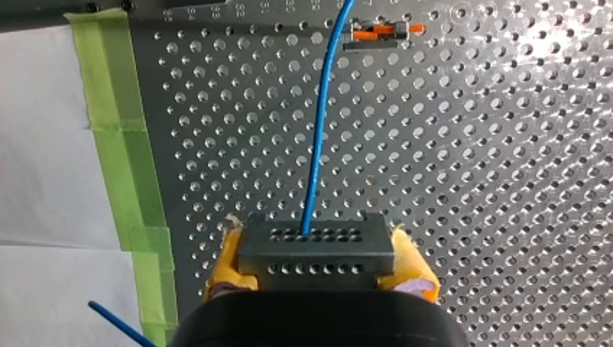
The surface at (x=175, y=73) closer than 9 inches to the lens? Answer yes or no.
No.
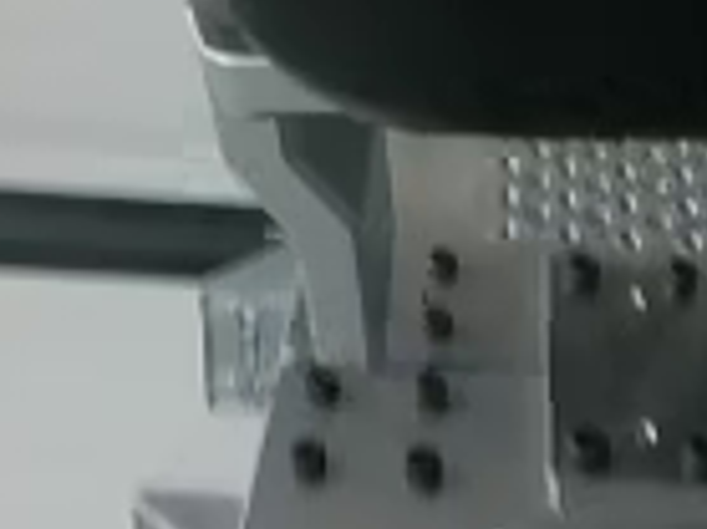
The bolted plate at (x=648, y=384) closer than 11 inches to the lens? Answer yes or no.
No.
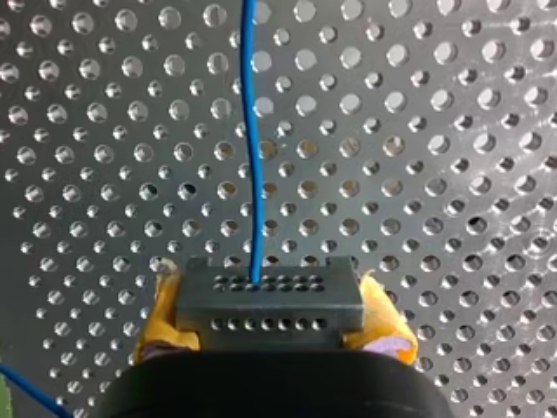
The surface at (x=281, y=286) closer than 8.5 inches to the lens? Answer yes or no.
Yes.
